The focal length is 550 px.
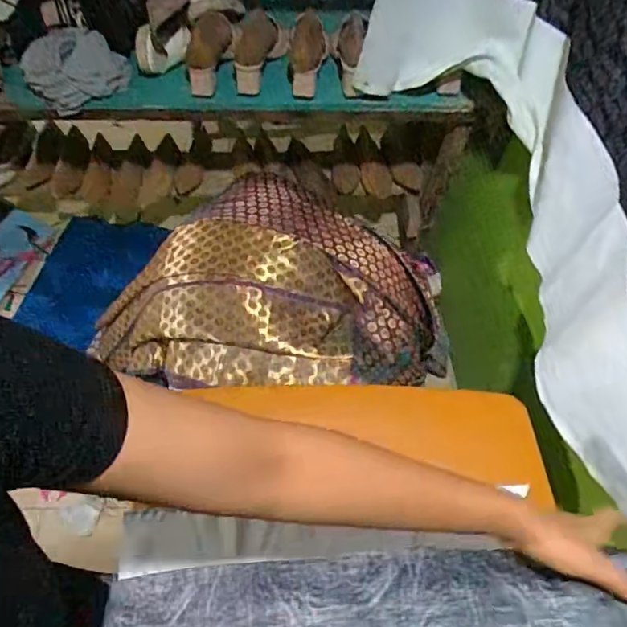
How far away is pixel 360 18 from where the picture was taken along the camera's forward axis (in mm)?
1134

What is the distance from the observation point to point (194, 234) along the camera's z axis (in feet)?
3.323

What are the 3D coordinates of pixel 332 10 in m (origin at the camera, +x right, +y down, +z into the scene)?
(0.044, -0.729, 1.347)

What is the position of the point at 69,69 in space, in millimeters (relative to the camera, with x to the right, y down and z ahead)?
(-500, -500, 1112)

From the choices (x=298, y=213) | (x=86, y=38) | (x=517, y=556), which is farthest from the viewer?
(x=86, y=38)

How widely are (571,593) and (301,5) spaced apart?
1327mm

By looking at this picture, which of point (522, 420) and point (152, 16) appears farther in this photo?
point (152, 16)

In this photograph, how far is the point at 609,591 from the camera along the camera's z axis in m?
0.439

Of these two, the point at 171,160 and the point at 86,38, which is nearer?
the point at 86,38

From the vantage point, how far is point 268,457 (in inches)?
14.19

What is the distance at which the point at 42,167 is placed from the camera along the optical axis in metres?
1.637

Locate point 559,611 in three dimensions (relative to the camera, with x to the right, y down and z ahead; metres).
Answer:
(0.196, 0.238, 0.441)

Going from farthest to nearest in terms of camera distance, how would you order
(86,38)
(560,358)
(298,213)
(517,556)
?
(86,38), (298,213), (560,358), (517,556)

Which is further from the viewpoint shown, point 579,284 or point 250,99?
point 250,99

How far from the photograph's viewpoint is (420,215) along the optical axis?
1.562m

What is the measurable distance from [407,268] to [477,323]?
528mm

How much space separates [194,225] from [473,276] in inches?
33.77

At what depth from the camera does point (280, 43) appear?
117.6cm

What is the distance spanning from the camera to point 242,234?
992 millimetres

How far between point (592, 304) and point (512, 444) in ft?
0.762

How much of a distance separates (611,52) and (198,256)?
0.700 metres

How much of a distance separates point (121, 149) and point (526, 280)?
4.076ft

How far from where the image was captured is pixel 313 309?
944 mm
